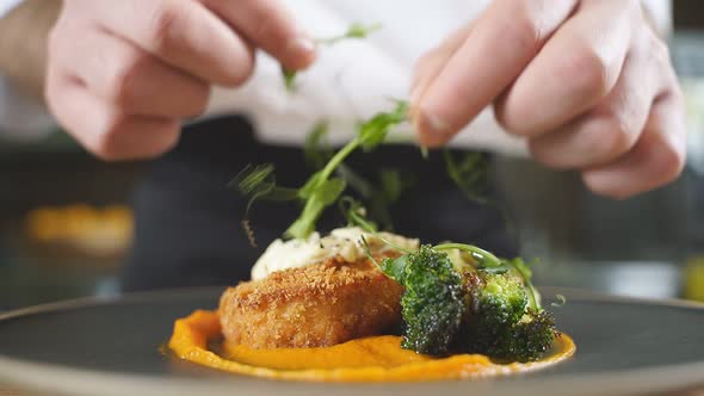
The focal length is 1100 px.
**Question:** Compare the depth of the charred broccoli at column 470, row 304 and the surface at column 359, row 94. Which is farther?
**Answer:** the surface at column 359, row 94

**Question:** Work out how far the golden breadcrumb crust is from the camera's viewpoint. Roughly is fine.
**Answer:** 17 inches

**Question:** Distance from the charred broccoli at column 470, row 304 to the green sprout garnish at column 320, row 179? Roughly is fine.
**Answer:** 4 inches

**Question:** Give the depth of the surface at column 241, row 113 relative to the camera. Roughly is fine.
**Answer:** 25 inches

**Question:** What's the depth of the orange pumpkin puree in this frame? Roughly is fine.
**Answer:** 15 inches

